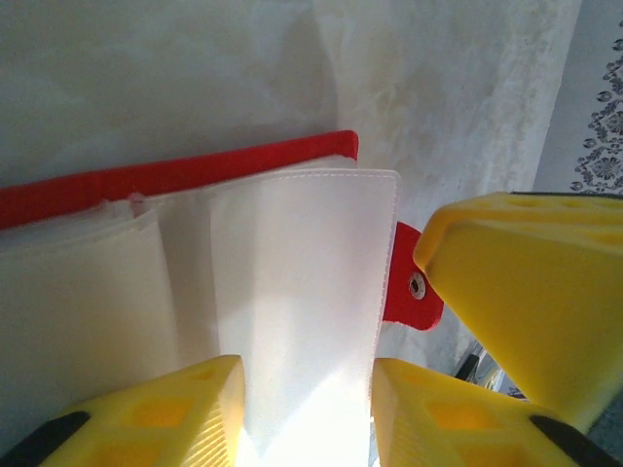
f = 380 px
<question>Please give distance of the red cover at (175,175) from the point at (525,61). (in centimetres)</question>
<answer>32.1 centimetres</answer>
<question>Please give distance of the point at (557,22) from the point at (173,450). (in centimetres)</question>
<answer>45.2 centimetres</answer>
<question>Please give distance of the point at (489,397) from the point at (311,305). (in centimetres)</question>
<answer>6.6 centimetres</answer>
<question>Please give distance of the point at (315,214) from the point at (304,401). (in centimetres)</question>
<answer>7.5 centimetres</answer>
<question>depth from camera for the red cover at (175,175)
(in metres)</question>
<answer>0.081 metres</answer>
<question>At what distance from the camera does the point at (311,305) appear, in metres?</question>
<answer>0.128 metres</answer>
